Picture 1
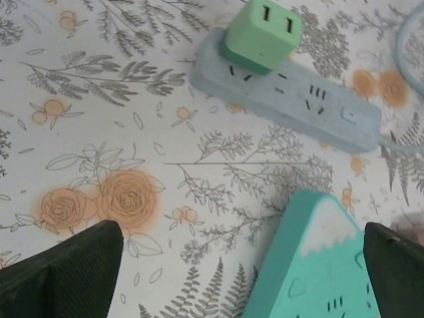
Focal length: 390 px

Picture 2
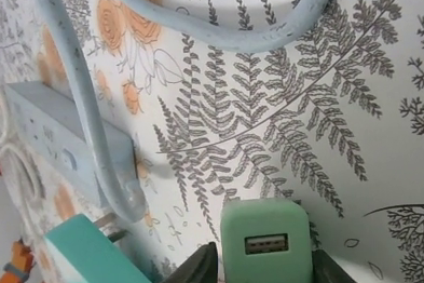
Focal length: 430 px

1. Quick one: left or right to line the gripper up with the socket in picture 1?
right
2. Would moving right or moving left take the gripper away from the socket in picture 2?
right
